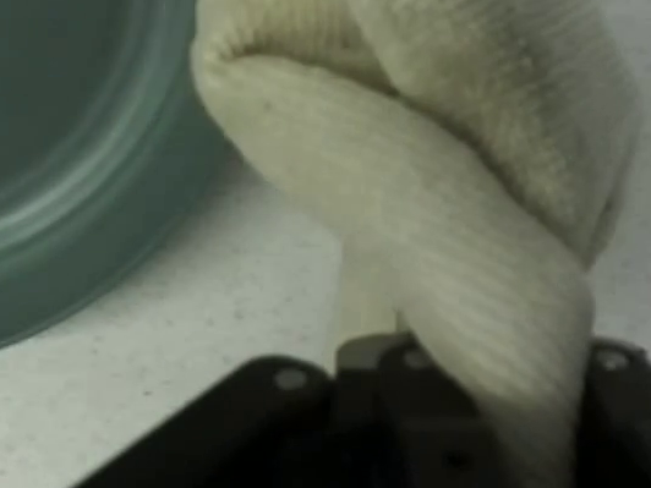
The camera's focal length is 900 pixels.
Query: Where along the depth axis is the towel at column 428, row 58, counting from the camera (cm)? Answer in JSON.
Result: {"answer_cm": 13.5}
Query: From this vantage point, how far off is point column 111, row 429 (cm)? Answer in JSON.
Result: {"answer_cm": 32.4}
Query: distance camera point column 388, row 404
Answer in cm. Answer in JSON.
Result: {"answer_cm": 11.7}
Query: What is the distance between the towel at column 428, row 58 and point column 110, row 180, measured point to point (cm)? Answer in JSON.
Result: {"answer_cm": 15.0}
